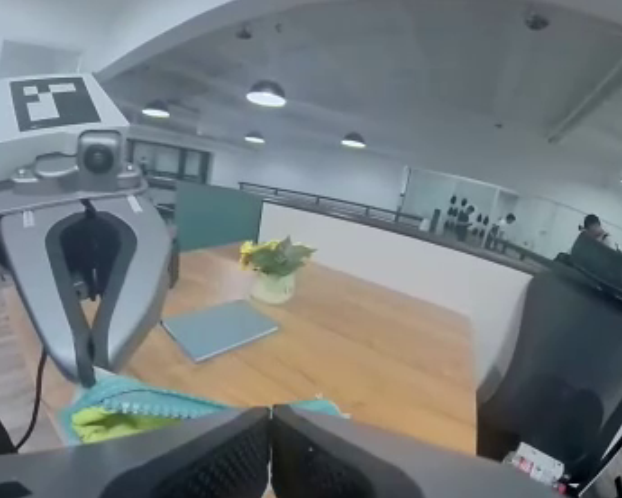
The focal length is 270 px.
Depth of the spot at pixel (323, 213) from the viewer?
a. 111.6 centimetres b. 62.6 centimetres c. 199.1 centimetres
a
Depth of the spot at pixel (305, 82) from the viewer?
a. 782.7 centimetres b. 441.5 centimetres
b
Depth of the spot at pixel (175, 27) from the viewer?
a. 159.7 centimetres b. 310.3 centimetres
a
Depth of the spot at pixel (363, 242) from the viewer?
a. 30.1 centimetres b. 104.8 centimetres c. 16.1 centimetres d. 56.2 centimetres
b
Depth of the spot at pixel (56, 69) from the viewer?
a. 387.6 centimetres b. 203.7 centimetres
b
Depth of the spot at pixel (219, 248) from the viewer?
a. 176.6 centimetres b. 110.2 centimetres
b
